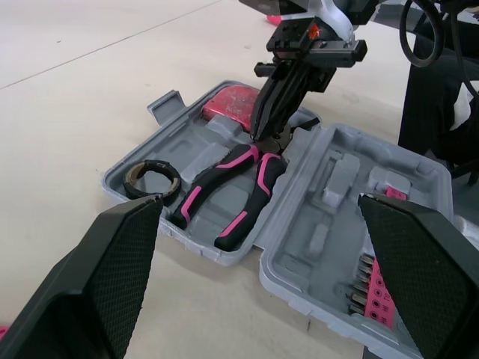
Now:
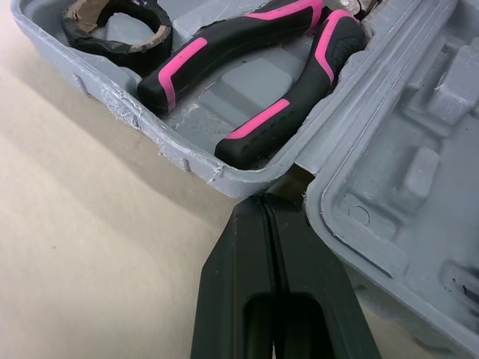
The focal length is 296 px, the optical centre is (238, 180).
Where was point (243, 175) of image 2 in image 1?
[230, 254]
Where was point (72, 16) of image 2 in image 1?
[128, 181]
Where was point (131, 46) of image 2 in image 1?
[162, 194]
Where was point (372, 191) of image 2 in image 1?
[295, 251]
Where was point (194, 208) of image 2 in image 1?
[207, 274]
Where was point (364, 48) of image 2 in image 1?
[284, 172]
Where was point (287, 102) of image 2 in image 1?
[246, 213]
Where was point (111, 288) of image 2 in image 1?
[174, 321]
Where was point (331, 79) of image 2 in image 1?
[268, 194]
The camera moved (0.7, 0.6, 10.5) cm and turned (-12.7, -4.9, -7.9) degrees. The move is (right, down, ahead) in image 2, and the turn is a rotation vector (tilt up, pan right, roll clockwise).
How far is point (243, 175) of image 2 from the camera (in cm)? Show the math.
Same point in image 1: (230, 254)
Lens distortion: small
Corrected for the turn = (230, 254) rotated by (12.7, 4.9, 7.9) degrees = (250, 187)
Parallax in y = 187 - 175 = 12 px
Pixels from centre = 187 - 180 = 7 px
Depth = (focal length * move down - pixels from centre * move ahead) / parallax = (296 * 0.6 - 7 * 10.5) / 12 = (177.6 - 73.5) / 12 = 104.1 / 12 = 8.7 cm
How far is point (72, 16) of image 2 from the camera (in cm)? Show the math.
Same point in image 1: (128, 181)
Lens distortion: small
Corrected for the turn = (128, 181) rotated by (12.7, 4.9, 7.9) degrees = (159, 102)
Parallax in x = 159 - 72 = 87 px
Pixels from centre = 159 - 238 = -79 px
Depth = (focal length * move right - pixels from centre * move ahead) / parallax = (296 * 0.7 - (-79) * 10.5) / 87 = (207.2 - (-829.5)) / 87 = 1036.7 / 87 = 11.9 cm
